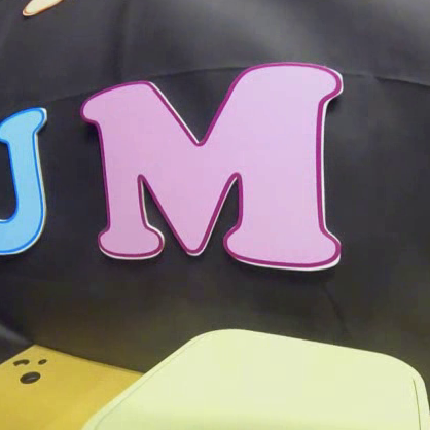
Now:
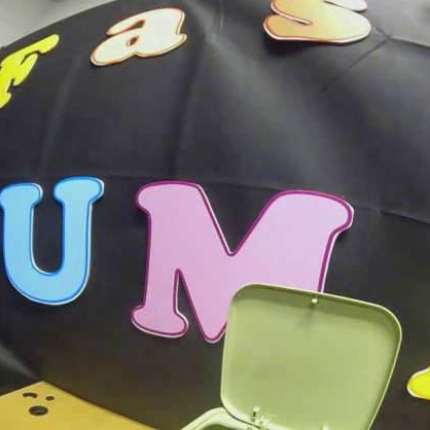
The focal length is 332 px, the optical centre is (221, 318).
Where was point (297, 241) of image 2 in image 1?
[279, 115]
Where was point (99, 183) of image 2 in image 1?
[41, 111]
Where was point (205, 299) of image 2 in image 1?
[178, 204]
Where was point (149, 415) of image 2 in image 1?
[146, 359]
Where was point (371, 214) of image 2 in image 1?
[364, 81]
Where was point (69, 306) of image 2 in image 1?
[34, 250]
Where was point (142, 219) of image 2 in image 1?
[92, 133]
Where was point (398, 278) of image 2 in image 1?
[414, 150]
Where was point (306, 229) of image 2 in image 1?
[286, 102]
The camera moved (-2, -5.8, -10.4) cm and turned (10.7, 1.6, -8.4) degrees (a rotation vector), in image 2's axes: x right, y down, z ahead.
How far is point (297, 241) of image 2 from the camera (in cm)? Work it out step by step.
In image 1: (279, 115)
Lens distortion: too large to triangulate
Depth by eye ≈ 45.2 cm
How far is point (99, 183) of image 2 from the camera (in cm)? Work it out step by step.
In image 1: (41, 111)
Lens distortion: too large to triangulate
Depth by eye ≈ 52.5 cm
